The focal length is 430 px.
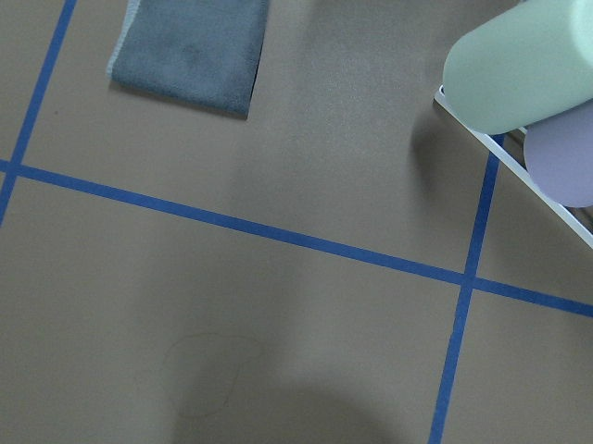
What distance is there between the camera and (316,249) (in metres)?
0.36

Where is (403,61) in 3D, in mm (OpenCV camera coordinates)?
(93, -139, 375)

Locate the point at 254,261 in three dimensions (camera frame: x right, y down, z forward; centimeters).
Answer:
(-3.6, 3.4, 35.8)

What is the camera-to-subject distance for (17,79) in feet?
1.23

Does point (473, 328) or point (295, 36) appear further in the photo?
point (295, 36)

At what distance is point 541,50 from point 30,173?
15.32 inches

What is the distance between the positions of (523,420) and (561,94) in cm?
25.6

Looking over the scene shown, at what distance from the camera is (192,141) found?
14.52 inches

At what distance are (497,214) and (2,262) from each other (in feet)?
1.37

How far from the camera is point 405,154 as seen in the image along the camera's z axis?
36.6 cm

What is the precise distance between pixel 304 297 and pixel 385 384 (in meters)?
0.10

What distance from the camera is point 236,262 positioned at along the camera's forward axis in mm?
358

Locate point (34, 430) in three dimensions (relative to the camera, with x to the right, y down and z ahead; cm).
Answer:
(-21.3, 17.1, 34.5)

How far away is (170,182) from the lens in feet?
1.20

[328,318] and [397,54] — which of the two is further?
[397,54]

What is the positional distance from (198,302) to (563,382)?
304mm

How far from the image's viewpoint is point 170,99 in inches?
14.68

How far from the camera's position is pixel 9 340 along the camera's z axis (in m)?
0.35

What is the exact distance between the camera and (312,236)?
360 mm

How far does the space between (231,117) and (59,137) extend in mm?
149
